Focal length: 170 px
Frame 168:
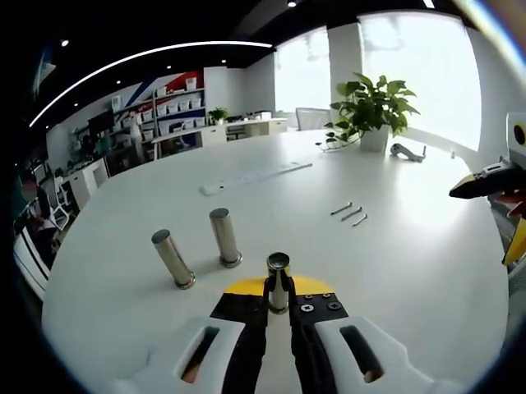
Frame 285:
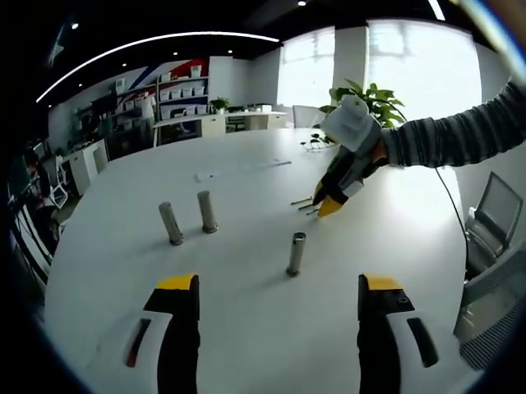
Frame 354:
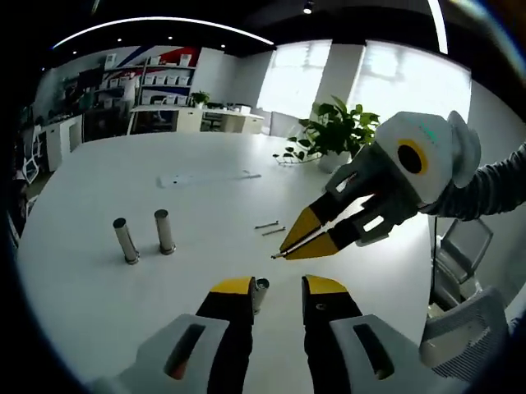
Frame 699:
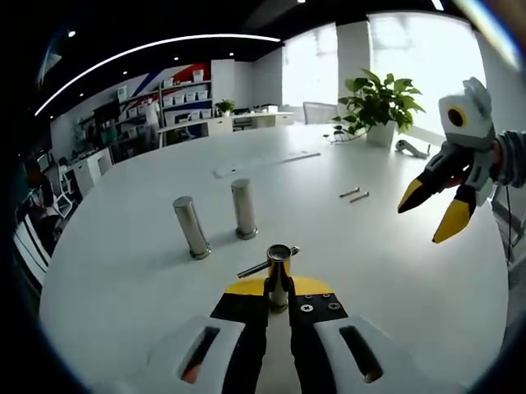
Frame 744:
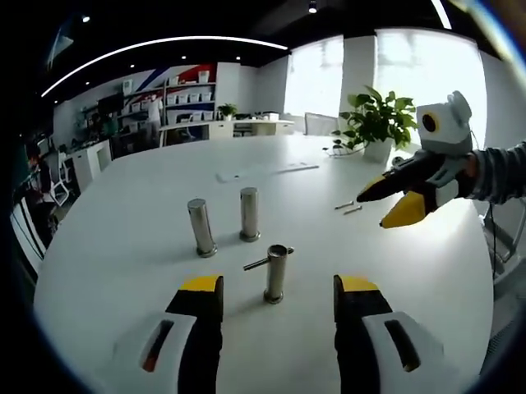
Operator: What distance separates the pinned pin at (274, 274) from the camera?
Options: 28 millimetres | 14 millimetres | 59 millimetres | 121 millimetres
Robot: 121 millimetres
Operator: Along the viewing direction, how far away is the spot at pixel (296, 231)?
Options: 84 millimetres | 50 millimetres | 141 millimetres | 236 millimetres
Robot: 236 millimetres
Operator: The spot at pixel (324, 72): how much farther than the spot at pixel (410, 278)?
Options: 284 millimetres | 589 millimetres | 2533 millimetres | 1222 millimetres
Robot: 2533 millimetres
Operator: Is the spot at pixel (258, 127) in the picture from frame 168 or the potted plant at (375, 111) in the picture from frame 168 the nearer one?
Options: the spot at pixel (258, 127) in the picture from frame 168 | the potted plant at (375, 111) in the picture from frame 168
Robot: the potted plant at (375, 111) in the picture from frame 168
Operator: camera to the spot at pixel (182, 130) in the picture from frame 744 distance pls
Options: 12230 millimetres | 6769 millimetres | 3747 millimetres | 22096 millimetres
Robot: 3747 millimetres
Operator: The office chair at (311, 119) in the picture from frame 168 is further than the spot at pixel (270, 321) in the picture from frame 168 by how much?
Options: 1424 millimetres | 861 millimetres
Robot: 1424 millimetres
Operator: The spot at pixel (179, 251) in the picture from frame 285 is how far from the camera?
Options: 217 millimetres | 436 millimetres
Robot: 217 millimetres
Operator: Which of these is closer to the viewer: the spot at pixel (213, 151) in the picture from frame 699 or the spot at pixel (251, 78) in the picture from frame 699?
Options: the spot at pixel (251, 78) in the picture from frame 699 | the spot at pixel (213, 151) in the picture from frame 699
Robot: the spot at pixel (213, 151) in the picture from frame 699
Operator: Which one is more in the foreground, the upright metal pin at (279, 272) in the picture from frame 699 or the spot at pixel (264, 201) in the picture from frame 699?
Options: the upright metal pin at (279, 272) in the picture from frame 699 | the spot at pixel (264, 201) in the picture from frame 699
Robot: the upright metal pin at (279, 272) in the picture from frame 699
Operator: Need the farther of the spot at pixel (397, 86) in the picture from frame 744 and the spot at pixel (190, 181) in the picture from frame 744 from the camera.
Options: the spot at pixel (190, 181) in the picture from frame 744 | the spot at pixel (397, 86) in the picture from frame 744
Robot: the spot at pixel (397, 86) in the picture from frame 744
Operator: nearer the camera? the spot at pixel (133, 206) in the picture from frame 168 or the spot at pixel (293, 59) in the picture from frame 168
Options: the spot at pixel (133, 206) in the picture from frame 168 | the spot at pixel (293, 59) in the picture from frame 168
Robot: the spot at pixel (133, 206) in the picture from frame 168
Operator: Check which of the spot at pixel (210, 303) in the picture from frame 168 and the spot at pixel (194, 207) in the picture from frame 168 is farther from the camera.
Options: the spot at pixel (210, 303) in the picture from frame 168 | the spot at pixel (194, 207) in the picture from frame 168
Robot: the spot at pixel (194, 207) in the picture from frame 168
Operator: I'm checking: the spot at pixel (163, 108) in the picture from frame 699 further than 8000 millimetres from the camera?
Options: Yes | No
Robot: No
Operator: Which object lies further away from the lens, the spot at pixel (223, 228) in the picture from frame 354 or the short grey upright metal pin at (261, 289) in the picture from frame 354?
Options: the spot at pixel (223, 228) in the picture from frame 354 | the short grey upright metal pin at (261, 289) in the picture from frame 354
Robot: the spot at pixel (223, 228) in the picture from frame 354
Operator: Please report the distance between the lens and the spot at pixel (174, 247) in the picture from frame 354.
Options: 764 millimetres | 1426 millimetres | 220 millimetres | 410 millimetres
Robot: 220 millimetres
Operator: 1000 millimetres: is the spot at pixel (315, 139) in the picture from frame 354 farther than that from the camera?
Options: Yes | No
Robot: No
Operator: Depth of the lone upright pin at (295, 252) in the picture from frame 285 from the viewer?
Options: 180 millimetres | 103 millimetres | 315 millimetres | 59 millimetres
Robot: 180 millimetres
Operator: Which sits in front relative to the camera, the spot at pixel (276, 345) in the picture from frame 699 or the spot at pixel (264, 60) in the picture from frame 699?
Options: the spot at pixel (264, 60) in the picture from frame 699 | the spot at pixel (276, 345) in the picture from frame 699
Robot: the spot at pixel (276, 345) in the picture from frame 699
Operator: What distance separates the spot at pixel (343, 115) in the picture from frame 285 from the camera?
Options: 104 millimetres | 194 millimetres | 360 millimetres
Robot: 194 millimetres
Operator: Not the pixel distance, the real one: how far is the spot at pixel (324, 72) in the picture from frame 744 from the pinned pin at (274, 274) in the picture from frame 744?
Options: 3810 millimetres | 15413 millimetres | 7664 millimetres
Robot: 3810 millimetres
